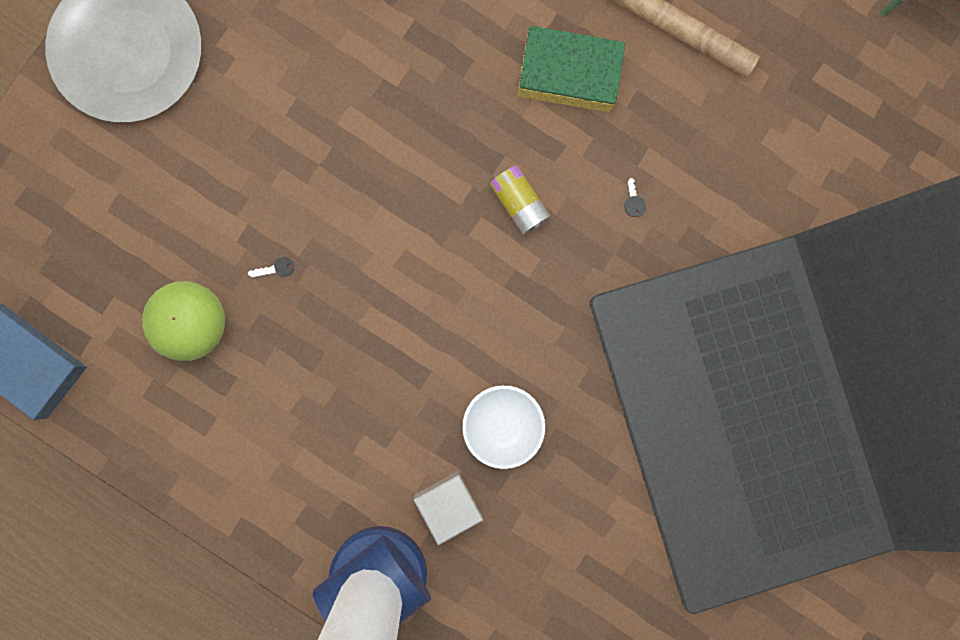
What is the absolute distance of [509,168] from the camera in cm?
97.6

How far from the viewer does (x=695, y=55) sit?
1.023 metres

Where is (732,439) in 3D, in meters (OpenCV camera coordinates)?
(0.250, 0.118, 0.985)

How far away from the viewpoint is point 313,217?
3.275 ft

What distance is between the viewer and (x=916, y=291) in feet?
2.926

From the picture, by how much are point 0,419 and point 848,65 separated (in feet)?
4.998

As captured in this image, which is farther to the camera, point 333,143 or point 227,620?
point 227,620

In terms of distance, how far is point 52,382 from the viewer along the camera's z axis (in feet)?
3.099

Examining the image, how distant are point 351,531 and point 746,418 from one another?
1.334 ft

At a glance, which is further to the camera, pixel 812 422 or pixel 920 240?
pixel 812 422

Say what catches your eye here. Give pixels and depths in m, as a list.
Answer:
- key [634, 202]: 1.007 m
- sponge [571, 69]: 0.982 m

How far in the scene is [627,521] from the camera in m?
0.989

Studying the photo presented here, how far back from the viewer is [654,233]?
3.310 ft

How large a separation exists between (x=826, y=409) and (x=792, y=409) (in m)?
0.034

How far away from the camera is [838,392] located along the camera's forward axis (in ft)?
3.256

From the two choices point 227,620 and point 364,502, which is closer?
point 364,502

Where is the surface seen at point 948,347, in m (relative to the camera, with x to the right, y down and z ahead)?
(0.414, 0.024, 0.877)

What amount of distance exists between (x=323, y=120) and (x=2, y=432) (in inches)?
44.25
